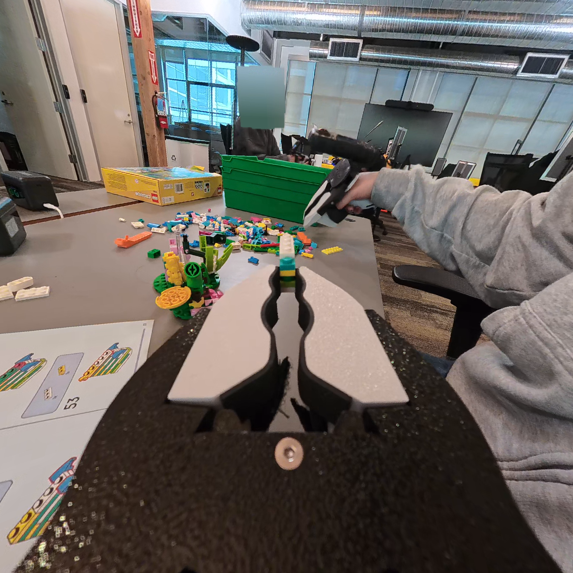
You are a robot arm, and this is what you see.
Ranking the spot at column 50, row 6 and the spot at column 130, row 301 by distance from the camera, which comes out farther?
Of the spot at column 50, row 6 and the spot at column 130, row 301, the one with the larger depth is the spot at column 50, row 6.

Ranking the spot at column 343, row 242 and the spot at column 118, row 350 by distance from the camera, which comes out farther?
Of the spot at column 343, row 242 and the spot at column 118, row 350, the more distant from the viewpoint is the spot at column 343, row 242.

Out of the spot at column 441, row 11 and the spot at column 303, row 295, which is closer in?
From the camera's viewpoint, the closer of the spot at column 441, row 11 and the spot at column 303, row 295 is the spot at column 303, row 295.

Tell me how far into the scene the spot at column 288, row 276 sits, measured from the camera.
The distance from the camera to the spot at column 288, row 276 comes out to 12.8 cm.

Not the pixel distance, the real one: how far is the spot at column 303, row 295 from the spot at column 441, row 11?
The direct distance between the spot at column 303, row 295 and the spot at column 441, row 11 works out to 586.1 cm.

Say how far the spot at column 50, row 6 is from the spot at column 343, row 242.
The actual distance between the spot at column 50, row 6 and the spot at column 343, row 242 is close to 498.2 cm.

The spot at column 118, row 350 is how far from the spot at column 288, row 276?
The distance separating the spot at column 288, row 276 and the spot at column 118, row 350 is roughly 17.3 cm.

